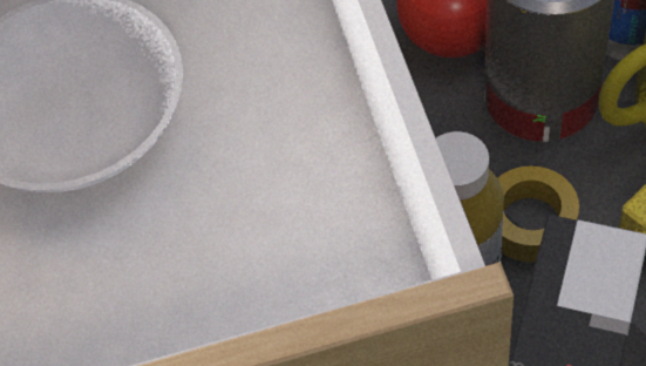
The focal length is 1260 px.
Is the box at (569, 353) less than 300 mm out from the lens? Reply YES or NO. Answer: NO
camera to the can at (548, 27) distance pls Answer: 640 mm
I'd like the distance from the camera to point (410, 28). Answer: 742 mm
How far does the camera sit from point (179, 235)? Answer: 496 mm
Which is nearest the camera out of point (494, 299) and the bowl at (62, 92)? Answer: point (494, 299)
Quick one: depth of point (460, 339)? Answer: 394 mm
Work out how far point (544, 165) is from the camera's viewpoint. Answer: 723 mm
what is distance of point (529, 322) to the camera Answer: 492 mm
